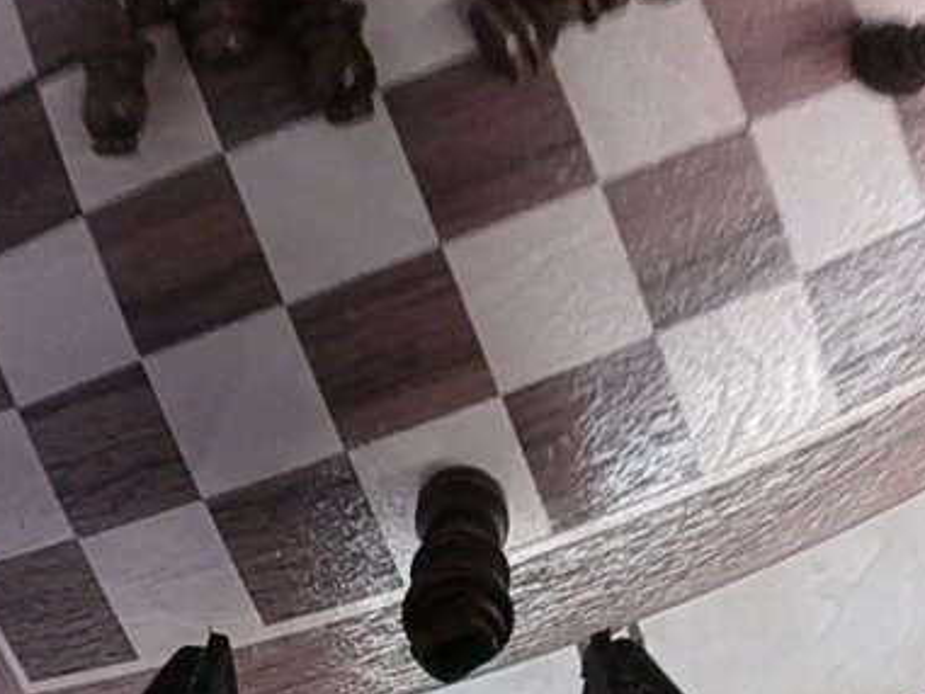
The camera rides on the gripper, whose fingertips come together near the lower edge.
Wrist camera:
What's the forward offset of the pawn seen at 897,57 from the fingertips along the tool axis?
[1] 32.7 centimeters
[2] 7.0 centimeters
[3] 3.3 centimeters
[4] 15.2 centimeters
2
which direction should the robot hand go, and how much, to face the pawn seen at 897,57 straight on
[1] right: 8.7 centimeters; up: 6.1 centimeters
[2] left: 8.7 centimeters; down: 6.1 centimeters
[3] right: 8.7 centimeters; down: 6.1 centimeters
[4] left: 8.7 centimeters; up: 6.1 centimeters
1
